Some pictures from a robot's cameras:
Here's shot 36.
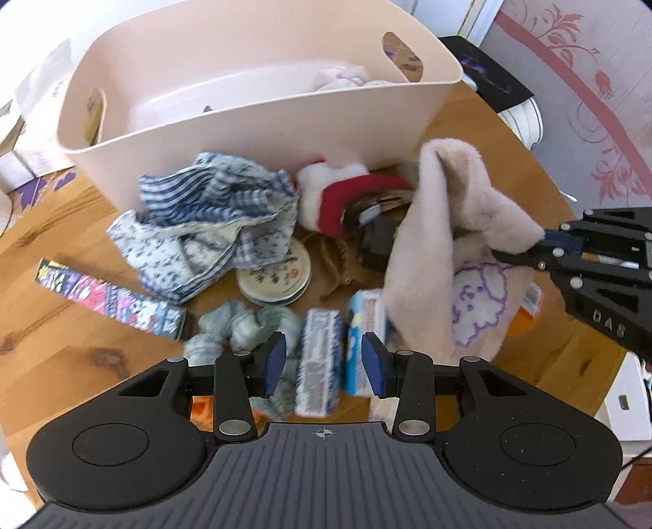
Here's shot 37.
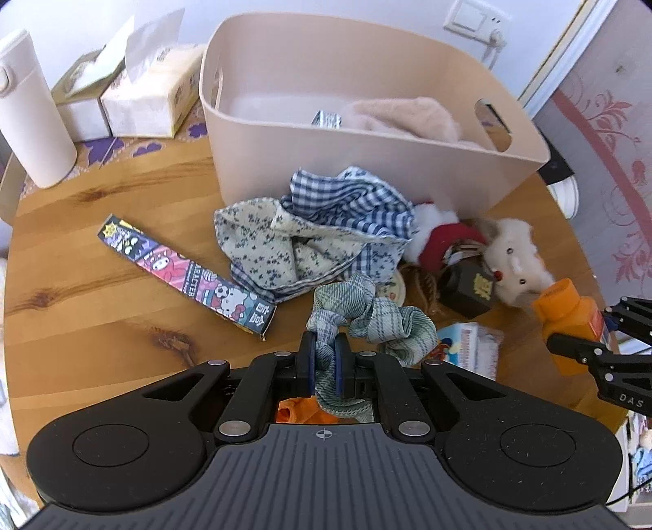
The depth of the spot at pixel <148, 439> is 5 cm.
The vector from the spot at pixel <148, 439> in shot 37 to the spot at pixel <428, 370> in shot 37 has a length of 8 cm.
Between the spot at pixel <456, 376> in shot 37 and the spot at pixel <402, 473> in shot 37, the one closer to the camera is the spot at pixel <402, 473> in shot 37.
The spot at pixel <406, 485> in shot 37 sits 4 cm from the camera.
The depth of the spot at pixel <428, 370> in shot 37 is 9 cm.
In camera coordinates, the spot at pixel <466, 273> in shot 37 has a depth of 25 cm.
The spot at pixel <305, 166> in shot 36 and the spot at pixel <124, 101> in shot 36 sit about 25 cm from each other.
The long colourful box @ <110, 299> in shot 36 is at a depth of 19 cm.
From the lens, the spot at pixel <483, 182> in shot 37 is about 22 cm away.
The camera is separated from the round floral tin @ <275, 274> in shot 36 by 21 cm.
